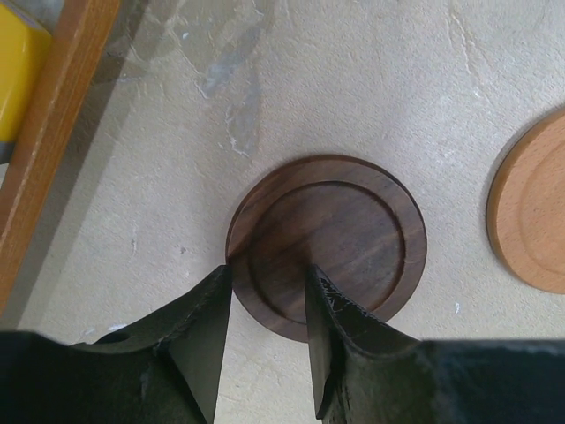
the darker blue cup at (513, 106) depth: Not visible.
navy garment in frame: No.
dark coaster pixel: (327, 239)
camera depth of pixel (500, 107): 0.143 meters.
